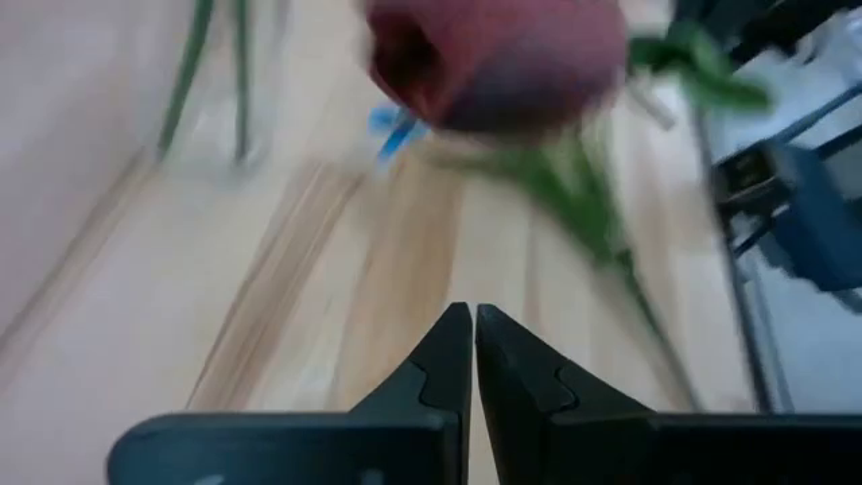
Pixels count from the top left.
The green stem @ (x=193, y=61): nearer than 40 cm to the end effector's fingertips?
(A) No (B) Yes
(B)
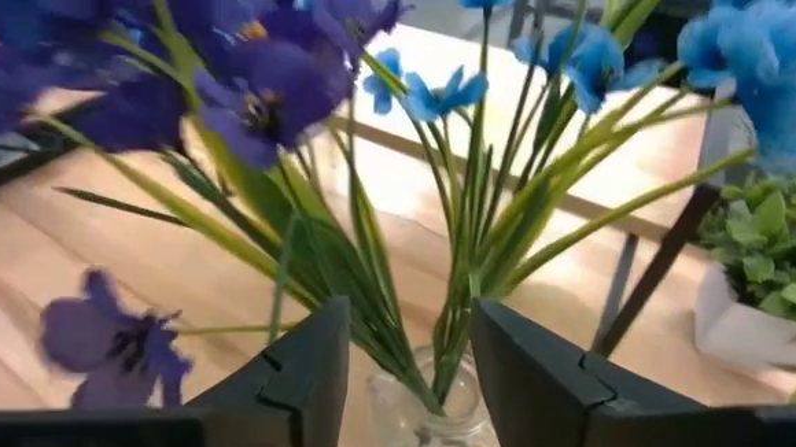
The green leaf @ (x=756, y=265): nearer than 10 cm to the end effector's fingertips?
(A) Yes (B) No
(B)
